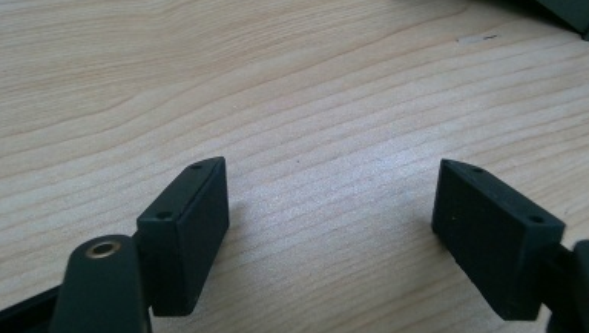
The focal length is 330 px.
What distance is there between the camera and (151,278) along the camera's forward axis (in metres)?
0.067

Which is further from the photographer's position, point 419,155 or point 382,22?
point 382,22

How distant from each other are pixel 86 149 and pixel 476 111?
151mm

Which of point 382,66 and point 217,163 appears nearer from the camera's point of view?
point 217,163

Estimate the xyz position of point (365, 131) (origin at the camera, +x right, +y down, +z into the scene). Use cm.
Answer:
(2.7, -1.4, 12.7)

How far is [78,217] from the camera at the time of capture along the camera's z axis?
0.111 m

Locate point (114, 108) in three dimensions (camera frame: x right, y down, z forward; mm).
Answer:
(-72, -23, 132)

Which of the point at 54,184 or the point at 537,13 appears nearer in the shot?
the point at 54,184

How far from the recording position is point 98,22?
15.6 cm

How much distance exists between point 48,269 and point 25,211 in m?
0.024

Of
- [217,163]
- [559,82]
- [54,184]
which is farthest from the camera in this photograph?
[559,82]

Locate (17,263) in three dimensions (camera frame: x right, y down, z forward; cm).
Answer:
(-8.6, 3.0, 10.4)

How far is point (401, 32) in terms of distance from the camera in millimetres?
153

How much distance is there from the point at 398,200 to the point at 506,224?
48mm

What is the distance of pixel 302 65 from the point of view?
143mm

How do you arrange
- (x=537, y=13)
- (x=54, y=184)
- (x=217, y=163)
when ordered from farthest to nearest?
1. (x=537, y=13)
2. (x=54, y=184)
3. (x=217, y=163)

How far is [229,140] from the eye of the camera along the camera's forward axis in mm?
125

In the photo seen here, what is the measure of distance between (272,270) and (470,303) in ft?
0.196

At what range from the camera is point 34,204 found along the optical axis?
4.45 inches

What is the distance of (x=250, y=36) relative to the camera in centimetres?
15.1

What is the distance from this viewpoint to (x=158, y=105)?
0.436ft

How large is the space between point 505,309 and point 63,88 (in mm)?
167

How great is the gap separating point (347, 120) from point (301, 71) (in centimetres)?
3.1
